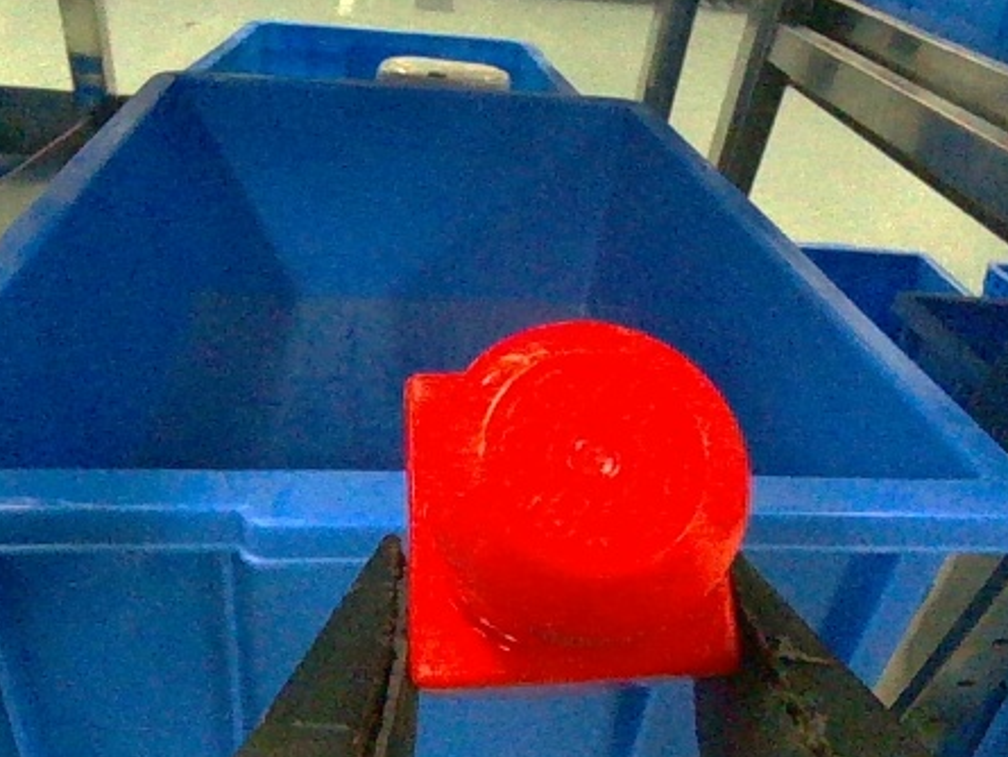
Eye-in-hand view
Q: How far does the camera sit from the red block at (571, 506) (inches)?
A: Roughly 2.8 inches.
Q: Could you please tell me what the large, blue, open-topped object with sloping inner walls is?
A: A plastic storage bin.
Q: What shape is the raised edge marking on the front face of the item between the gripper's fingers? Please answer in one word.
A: Circular
Q: Is the red block at (571, 506) small enough across to fit a 2.3 inches opening? True or false?
A: True.
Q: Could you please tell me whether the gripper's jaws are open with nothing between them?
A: No, they're holding something.
